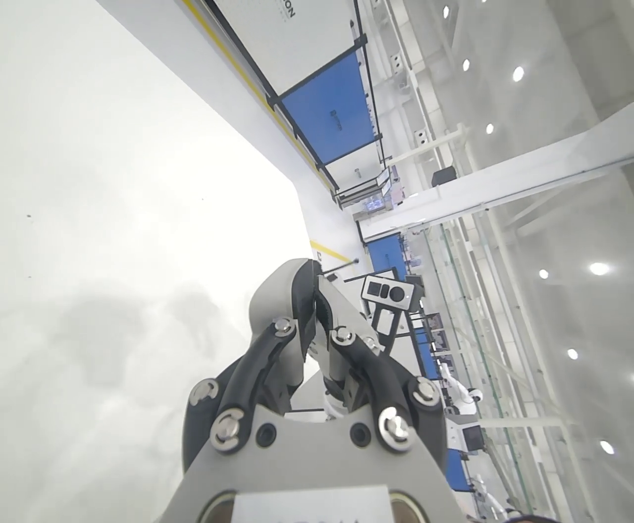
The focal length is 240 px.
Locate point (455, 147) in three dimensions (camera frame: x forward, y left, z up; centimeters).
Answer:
(358.9, -232.6, 204.0)

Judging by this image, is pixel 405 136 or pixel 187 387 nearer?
pixel 187 387

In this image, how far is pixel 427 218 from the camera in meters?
2.81

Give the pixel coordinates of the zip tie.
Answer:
(342,266)

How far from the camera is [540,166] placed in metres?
2.05

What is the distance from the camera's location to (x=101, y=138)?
9.57 inches

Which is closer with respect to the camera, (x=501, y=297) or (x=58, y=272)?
(x=58, y=272)

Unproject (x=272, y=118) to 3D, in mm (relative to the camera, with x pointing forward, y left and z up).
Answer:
(2093, 345, 1452)

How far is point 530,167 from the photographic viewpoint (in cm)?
210.4

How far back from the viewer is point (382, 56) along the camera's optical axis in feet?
12.00

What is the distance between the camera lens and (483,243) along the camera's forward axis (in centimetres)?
363.3

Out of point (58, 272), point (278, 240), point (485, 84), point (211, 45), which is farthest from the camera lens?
point (485, 84)

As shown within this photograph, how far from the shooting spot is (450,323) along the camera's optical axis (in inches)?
165.48

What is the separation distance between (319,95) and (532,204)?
2.87m

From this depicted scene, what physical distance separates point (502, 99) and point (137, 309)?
4.17m

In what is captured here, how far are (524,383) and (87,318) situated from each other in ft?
16.57

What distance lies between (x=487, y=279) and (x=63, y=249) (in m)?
4.82

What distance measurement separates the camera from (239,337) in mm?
367
